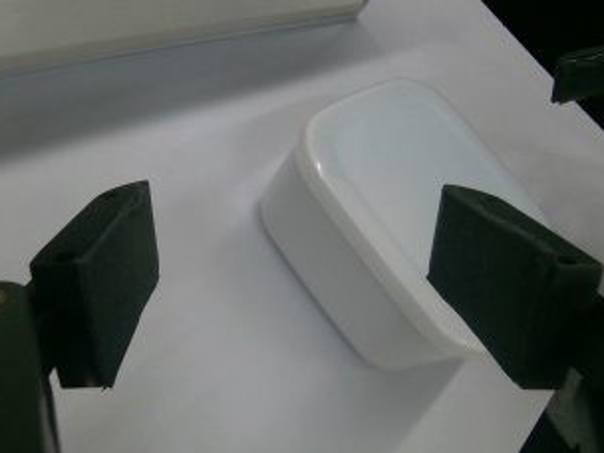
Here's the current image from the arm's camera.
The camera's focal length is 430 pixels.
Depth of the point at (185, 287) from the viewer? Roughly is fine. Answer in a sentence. It's 19cm away.
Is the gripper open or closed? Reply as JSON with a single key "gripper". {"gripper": "open"}
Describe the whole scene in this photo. A white container with rounded corners sits on a white surface, with soft shadows around it. Dark gripper fingers reach in from the left and right, and the edge of another pale object shows at the top left. The area beyond the surface at the right is dark.
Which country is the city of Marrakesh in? Morocco
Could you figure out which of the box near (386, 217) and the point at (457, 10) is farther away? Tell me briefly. Looks like the point at (457, 10).
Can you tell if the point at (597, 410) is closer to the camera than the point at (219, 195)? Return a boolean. true
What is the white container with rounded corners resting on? It is resting on a flat white surface.
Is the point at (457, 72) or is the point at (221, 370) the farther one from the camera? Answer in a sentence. The point at (457, 72) is further away.
